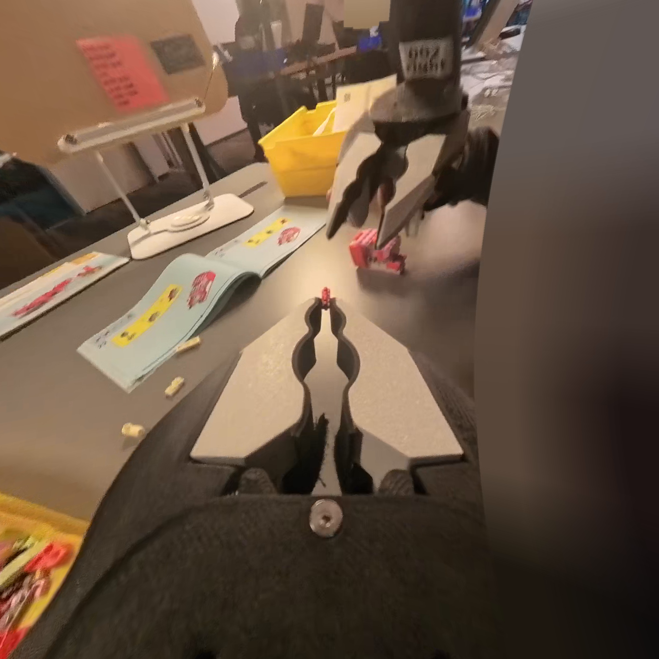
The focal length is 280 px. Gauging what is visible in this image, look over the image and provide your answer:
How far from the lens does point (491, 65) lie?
1115mm

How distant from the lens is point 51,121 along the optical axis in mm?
362

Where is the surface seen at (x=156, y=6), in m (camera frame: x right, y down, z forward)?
(-0.251, -0.468, 0.400)

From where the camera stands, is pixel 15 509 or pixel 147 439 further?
pixel 15 509

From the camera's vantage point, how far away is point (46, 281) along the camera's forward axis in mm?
452

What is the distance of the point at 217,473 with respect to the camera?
6.1cm

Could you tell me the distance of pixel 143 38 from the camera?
40.0 cm

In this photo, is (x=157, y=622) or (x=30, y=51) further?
(x=30, y=51)

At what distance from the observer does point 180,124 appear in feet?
1.466

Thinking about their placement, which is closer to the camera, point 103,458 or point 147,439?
point 147,439

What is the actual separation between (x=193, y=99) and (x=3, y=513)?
0.540 metres

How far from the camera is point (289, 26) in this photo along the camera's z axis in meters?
2.800

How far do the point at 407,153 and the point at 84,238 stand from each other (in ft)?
11.255

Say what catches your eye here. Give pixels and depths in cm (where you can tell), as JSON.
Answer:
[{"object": "white flat-based stand", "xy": [192, 221], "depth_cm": 51.3}, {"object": "open pale-blue instruction booklet", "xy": [199, 313], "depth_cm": 31.3}, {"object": "red-and-pink block assembly", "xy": [374, 253]}]

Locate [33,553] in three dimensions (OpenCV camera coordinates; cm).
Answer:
(-18.0, 13.6, 16.8)

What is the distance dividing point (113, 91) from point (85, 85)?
3.1 centimetres

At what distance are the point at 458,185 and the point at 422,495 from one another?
309mm

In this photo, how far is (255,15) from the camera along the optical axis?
1904 mm
